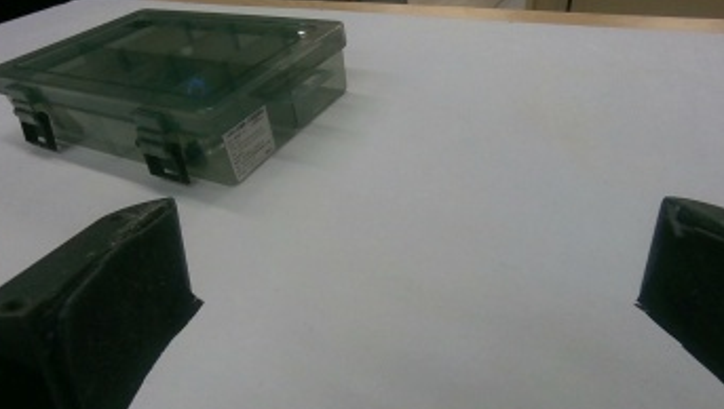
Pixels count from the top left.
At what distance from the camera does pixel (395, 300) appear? ~17.9 cm
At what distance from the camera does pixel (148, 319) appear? ~7.7 cm
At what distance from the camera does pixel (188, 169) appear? ~26.3 cm
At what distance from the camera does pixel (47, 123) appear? ~30.2 cm
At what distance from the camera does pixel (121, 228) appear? ~7.5 cm
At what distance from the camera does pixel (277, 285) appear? ~19.4 cm
